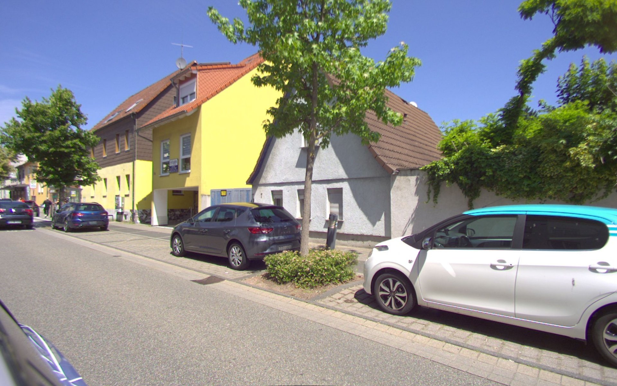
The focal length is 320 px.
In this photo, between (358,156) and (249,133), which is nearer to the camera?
(358,156)

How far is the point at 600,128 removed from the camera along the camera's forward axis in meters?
5.88

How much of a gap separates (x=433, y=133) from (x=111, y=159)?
869 inches

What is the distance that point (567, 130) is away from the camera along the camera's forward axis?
6232 mm

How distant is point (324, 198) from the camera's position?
1078cm

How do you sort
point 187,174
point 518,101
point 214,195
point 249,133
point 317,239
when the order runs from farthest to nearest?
point 249,133, point 187,174, point 214,195, point 317,239, point 518,101

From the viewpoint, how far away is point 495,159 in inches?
277

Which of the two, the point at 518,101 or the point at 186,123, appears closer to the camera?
the point at 518,101

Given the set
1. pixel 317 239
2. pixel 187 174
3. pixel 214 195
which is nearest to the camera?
pixel 317 239

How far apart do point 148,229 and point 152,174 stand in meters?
3.78

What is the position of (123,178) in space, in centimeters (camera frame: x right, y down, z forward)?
(-1253, -89, 2226)

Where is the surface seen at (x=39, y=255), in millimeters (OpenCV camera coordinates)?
(-7089, 1669, 8597)

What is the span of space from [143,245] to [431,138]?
13.3 meters

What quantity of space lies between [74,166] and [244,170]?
33.4 feet

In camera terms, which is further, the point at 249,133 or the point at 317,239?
the point at 249,133

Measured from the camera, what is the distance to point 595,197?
611 centimetres

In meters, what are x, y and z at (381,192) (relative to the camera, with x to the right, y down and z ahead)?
(2.30, 0.03, 9.40)

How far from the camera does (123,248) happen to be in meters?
10.1

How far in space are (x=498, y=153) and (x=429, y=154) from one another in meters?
6.36

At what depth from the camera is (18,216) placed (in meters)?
15.9

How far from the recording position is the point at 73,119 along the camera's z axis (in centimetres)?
1803

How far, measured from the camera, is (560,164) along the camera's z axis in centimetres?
620

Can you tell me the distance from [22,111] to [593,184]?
2423cm
